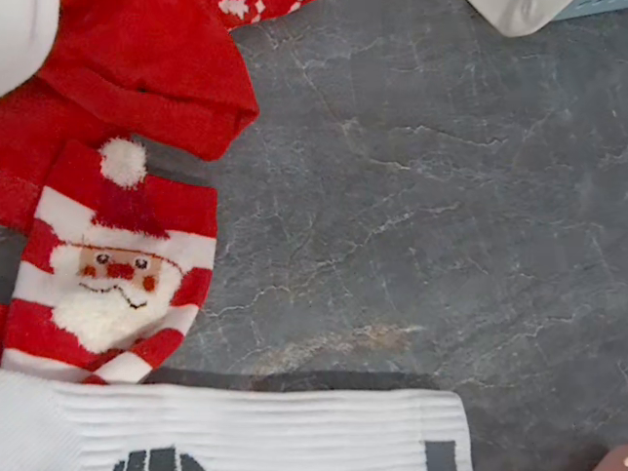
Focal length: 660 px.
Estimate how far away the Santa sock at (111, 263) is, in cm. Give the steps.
True size ≈ 7.7 cm
Edge pixels: (29, 244), (208, 287)
Apparent size = √((208 - 29)² + (287 - 244)²) = 184 px
Depth = focal length · true size / apparent size = 660 · 7.7 / 184 = 27.6 cm
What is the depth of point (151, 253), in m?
0.279
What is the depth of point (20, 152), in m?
0.262
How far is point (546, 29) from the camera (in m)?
0.407
